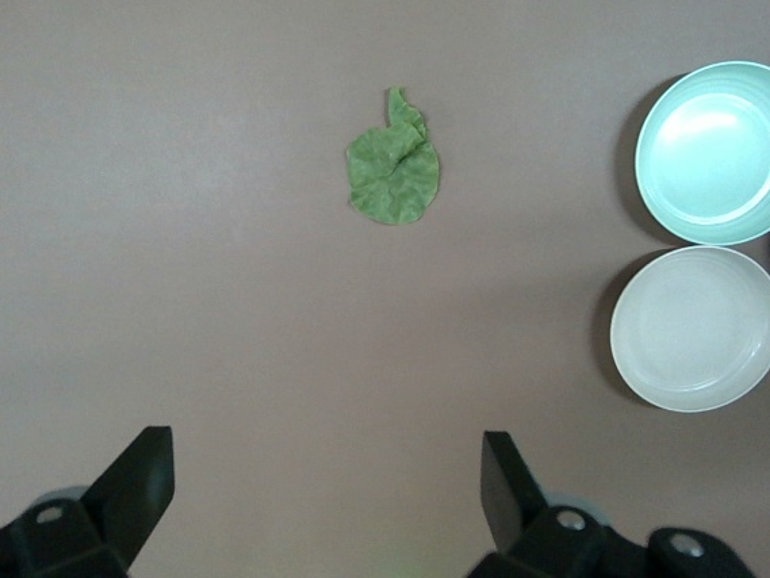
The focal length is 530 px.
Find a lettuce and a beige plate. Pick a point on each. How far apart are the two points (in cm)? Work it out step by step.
Lettuce: at (393, 169), depth: about 59.1 cm
Beige plate: at (697, 328), depth: about 61.6 cm
Difference in the image plane: about 40.6 cm
Depth difference = 61.6 - 59.1 = 2.5 cm
Distance = sqrt(difference in the image plane^2 + depth difference^2) = sqrt(40.6^2 + 2.5^2) = 40.7 cm
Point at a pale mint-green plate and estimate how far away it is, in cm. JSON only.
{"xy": [716, 152], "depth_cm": 58.4}
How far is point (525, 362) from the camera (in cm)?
63.1
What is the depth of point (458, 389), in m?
0.636
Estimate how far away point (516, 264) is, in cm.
61.3
